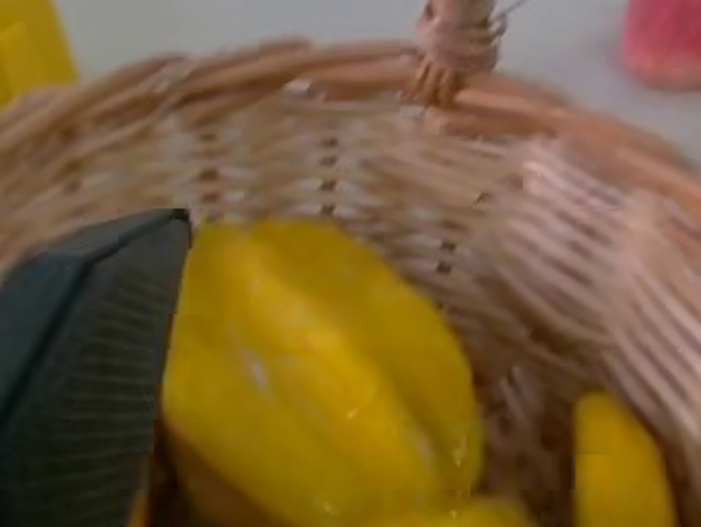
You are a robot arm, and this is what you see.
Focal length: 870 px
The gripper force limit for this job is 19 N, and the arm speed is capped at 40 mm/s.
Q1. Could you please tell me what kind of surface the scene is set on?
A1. The scene appears to be set on a plain, pale grey or whitish surface.

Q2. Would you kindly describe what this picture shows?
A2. A dark gripper finger reaches into a woven wicker basket holding a large, glossy, ribbed yellow fruit and other yellow items.

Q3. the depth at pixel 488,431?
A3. 23.7 centimeters

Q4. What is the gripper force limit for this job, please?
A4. 19 N

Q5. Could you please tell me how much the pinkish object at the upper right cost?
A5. I can't tell its price from the photo.

